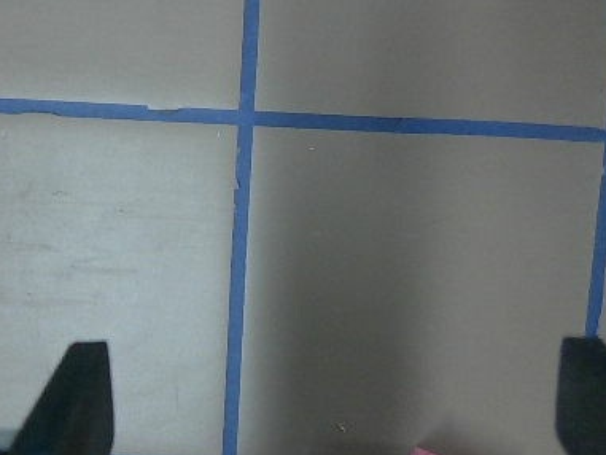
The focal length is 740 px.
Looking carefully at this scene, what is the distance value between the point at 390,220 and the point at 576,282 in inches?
5.22

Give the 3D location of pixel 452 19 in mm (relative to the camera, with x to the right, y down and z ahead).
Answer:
(96, -133, 471)

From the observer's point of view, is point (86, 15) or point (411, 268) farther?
point (411, 268)

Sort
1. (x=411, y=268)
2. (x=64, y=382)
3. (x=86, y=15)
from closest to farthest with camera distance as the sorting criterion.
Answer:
(x=64, y=382) < (x=86, y=15) < (x=411, y=268)

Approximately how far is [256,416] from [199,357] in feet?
0.186

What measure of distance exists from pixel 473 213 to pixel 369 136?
0.086 meters

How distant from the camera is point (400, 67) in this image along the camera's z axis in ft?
1.559

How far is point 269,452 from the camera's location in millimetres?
520

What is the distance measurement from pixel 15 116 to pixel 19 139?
15mm

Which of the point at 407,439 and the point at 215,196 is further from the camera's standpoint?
the point at 407,439

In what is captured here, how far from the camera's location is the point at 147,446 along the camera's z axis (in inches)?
20.31

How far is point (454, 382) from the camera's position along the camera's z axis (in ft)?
1.695

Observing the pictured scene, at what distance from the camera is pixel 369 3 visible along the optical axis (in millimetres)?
467

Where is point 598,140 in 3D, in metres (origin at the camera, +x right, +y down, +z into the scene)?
(0.194, -0.057, 0.490)

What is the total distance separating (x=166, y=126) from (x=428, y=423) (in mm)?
268

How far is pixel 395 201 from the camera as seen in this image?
1.613 feet

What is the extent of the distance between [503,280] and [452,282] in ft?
0.112

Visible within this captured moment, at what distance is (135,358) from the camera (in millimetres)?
504

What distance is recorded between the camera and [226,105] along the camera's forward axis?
0.475m

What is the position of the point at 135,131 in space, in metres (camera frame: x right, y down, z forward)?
(-0.108, -0.062, 0.475)

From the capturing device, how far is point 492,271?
19.81 inches

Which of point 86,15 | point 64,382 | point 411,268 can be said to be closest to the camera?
point 64,382

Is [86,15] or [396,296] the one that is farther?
[396,296]
